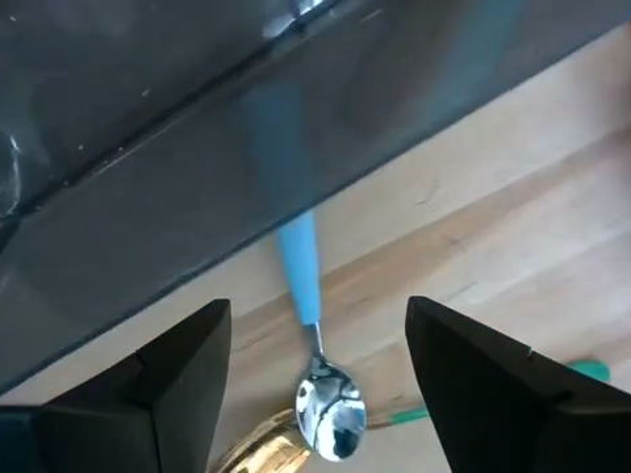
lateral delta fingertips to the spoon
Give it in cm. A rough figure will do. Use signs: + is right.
+1

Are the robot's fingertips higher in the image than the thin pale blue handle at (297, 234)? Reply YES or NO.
NO

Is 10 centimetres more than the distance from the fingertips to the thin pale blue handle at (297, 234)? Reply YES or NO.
YES

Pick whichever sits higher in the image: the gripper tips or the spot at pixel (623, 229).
the spot at pixel (623, 229)

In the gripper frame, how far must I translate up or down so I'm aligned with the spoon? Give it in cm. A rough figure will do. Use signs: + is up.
-6

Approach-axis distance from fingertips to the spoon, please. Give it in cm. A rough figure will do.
4

